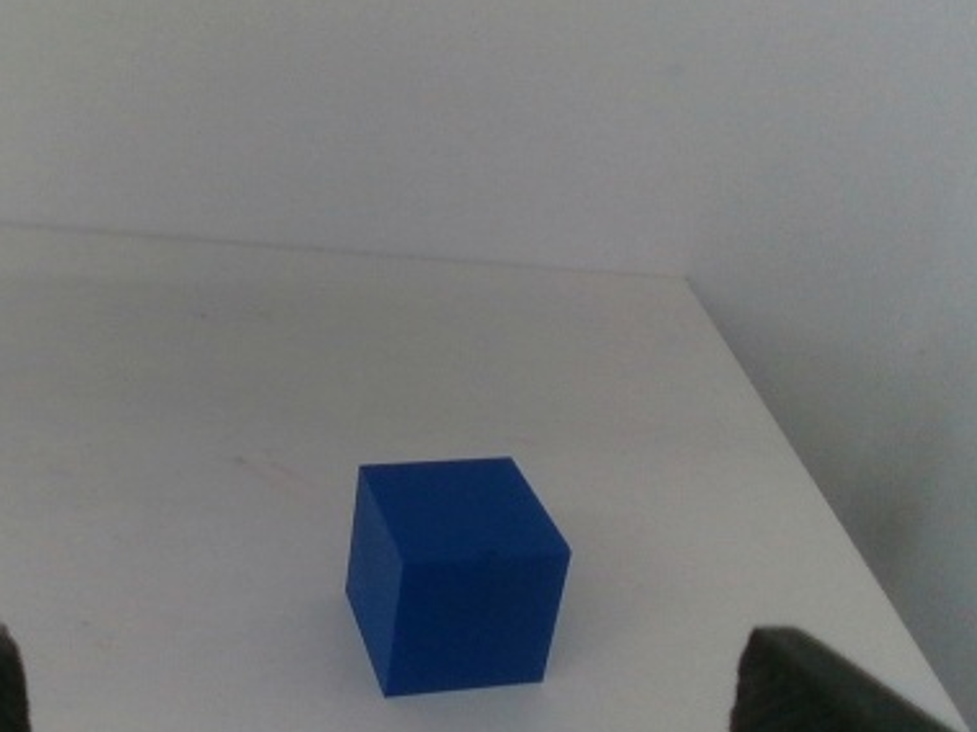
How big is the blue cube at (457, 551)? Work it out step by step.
Physical size ~ 6.9 cm
Opposite edges: (452, 462), (465, 689)
Apparent size = sqrt((465 - 452)**2 + (689 - 462)**2) = 227 px
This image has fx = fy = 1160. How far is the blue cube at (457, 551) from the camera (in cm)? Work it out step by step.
Distance = focal length * physical size / apparent size = 1160 * 6.9 / 227 = 35.3 cm
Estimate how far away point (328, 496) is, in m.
0.439
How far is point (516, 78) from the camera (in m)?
0.604
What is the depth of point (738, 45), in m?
0.596
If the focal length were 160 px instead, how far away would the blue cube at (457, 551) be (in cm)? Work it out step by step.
Distance = focal length * physical size / apparent size = 160 * 6.9 / 227 = 4.9 cm
